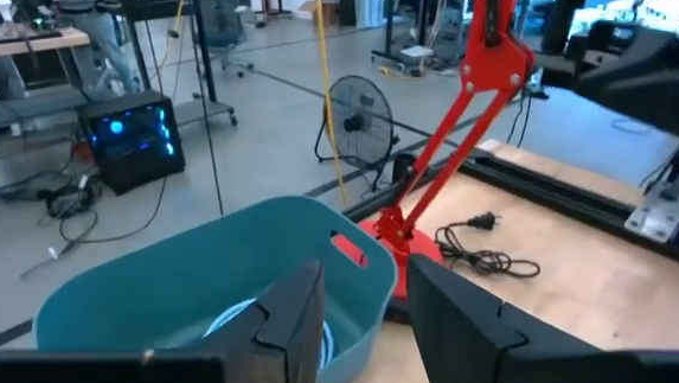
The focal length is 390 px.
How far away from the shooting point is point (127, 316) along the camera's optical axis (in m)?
0.375

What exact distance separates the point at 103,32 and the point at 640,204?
9.469 ft

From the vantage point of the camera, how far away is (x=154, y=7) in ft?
8.098

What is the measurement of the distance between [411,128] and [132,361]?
10.291ft

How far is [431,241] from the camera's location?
51.1 centimetres

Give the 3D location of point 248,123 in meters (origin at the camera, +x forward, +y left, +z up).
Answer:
(3.190, 0.764, 0.562)

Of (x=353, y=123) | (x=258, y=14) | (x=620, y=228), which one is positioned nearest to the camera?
(x=620, y=228)

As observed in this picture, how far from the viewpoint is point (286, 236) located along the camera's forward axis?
1.499 feet

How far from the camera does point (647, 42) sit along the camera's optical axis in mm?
269

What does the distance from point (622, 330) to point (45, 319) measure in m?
0.568

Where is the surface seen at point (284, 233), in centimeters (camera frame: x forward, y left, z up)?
(45.6, 6.6, -5.0)

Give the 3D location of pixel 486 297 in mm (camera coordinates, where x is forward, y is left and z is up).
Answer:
(78, -30, -21)

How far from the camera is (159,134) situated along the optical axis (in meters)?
2.325

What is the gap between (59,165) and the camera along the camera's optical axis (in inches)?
96.27

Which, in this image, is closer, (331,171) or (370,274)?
(370,274)

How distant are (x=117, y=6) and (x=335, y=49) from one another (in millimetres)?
3136

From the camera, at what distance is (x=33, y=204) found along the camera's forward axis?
7.106ft

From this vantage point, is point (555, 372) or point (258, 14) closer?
point (555, 372)

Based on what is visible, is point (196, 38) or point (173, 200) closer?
point (173, 200)

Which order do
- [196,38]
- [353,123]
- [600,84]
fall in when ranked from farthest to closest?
[196,38], [353,123], [600,84]

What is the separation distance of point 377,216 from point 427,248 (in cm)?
11.1

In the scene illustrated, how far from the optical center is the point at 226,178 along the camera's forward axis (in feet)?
7.955

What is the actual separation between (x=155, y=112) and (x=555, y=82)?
83.01 inches
